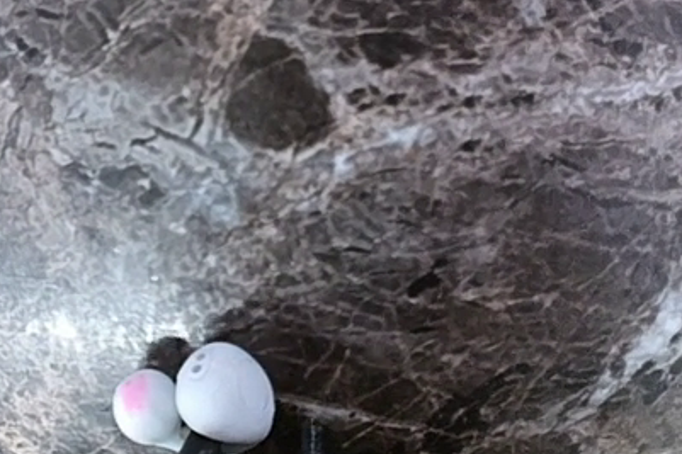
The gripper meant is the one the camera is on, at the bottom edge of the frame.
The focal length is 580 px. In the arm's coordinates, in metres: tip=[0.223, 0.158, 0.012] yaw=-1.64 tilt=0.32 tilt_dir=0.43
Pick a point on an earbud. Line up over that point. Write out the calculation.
Earbud: pixel (223, 386)
Spot straight below the gripper: (263, 436)
Error right in the picture ~ -0.005 m
Error up in the picture ~ 0.017 m
Picture right, in the arm's axes = (cos(yaw), sin(yaw)) = (cos(-1.64), sin(-1.64)) = (-0.069, -0.998)
Picture up, in the arm's axes = (-sin(yaw), cos(yaw)) = (0.998, -0.069)
Move = error right * picture right + error up * picture up = -0.005 * (-0.069, -0.998) + 0.017 * (0.998, -0.069) = (0.017, 0.004) m
Target = tip + move = (0.223, 0.158) + (0.017, 0.004) = (0.240, 0.162) m
Distance to move = sqrt(0.017**2 + 0.004**2) = 0.017 m
Already lined up (within 0.02 m)? 0.017 < 0.02, so yes
